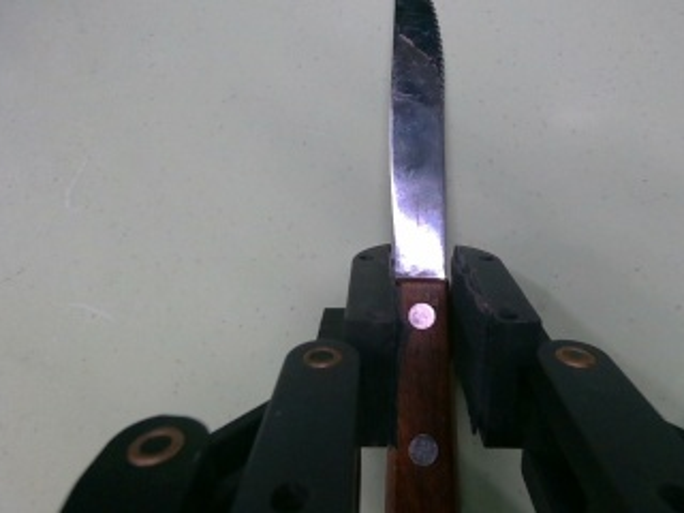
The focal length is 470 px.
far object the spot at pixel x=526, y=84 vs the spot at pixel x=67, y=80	spot at pixel x=67, y=80
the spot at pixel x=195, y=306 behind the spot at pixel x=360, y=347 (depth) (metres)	0.06
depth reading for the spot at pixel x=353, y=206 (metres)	0.13
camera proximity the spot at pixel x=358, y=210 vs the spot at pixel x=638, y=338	spot at pixel x=638, y=338
